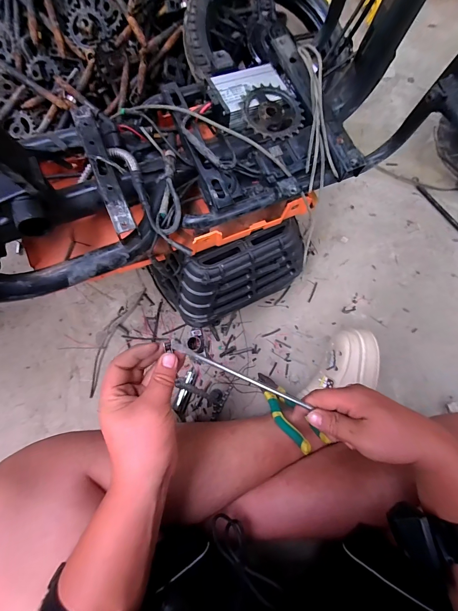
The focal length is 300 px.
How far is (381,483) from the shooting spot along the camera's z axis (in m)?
0.396

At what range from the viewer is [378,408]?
31.2cm

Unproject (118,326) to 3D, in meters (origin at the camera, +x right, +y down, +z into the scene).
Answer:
(-0.232, 0.043, 0.625)

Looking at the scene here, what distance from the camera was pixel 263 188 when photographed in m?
0.408

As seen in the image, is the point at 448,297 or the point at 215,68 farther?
the point at 448,297

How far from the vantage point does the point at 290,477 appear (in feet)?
1.502

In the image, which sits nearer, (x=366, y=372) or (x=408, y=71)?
(x=366, y=372)

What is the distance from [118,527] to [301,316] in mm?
486

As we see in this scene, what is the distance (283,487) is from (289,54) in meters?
0.627

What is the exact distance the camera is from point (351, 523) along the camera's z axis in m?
0.403

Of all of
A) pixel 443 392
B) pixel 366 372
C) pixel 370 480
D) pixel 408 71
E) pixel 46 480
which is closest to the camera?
pixel 46 480

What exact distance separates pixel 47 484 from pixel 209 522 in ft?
0.699

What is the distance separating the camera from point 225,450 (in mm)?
417

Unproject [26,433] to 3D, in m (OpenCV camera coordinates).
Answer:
(-0.381, 0.240, 0.563)

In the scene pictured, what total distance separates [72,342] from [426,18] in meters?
1.328

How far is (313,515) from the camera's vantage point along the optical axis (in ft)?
1.376

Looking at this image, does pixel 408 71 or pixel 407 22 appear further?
pixel 408 71

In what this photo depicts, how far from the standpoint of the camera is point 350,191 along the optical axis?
71.1cm

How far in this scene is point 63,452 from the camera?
34.1 centimetres

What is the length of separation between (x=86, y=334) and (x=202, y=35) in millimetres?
666

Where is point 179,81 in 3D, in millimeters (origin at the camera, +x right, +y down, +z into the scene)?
(-121, -547, 729)

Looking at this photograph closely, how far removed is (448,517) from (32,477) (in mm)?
424

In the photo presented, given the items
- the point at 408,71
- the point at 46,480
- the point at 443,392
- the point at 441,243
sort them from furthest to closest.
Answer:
the point at 408,71, the point at 441,243, the point at 443,392, the point at 46,480
